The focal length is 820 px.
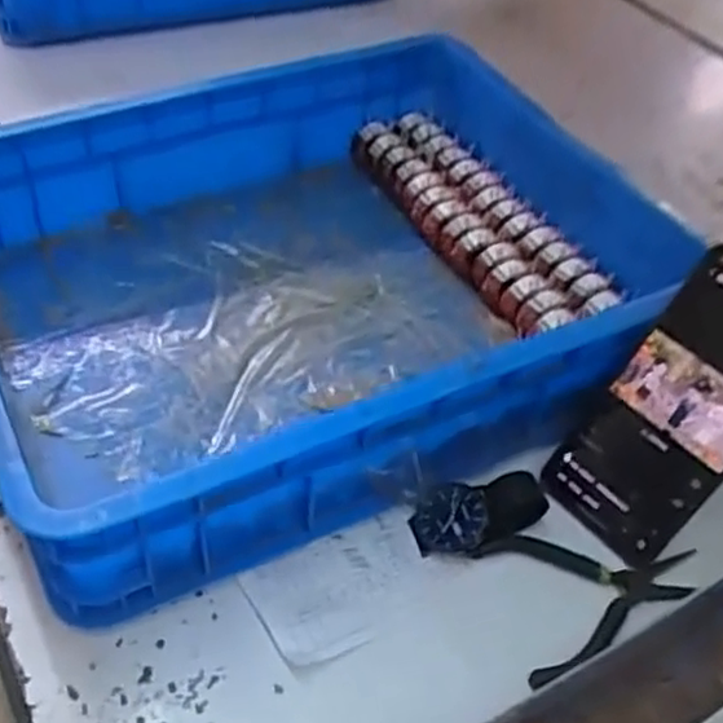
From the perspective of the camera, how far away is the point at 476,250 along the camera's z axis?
1.935 ft

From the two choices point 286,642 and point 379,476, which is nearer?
point 286,642

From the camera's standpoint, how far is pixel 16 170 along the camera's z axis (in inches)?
21.38

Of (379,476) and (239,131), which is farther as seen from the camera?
(239,131)

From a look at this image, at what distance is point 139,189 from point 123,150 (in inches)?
1.34

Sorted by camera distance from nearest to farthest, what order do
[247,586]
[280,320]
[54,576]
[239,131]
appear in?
[54,576], [247,586], [280,320], [239,131]

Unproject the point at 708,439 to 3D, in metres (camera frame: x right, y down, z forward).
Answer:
(0.178, 0.041, 0.438)

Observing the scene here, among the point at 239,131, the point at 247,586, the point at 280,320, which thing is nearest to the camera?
the point at 247,586

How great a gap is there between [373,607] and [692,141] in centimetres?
68.2

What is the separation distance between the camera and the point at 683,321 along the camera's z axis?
44.7cm

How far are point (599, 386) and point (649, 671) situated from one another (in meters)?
0.17

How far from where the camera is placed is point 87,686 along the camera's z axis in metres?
0.39

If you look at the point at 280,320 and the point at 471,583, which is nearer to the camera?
the point at 471,583

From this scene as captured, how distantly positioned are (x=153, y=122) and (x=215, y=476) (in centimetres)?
31.5

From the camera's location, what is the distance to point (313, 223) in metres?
0.63

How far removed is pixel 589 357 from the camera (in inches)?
18.43

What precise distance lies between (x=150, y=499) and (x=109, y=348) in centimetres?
20.5

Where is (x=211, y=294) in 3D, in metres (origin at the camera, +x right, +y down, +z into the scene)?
(-0.106, -0.047, 0.578)

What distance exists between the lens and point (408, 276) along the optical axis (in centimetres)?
61.0

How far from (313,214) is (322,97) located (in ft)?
0.28

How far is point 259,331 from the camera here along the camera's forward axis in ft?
1.83

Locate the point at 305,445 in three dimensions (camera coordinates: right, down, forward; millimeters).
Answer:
(-26, 39, 379)

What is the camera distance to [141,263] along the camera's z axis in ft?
1.95
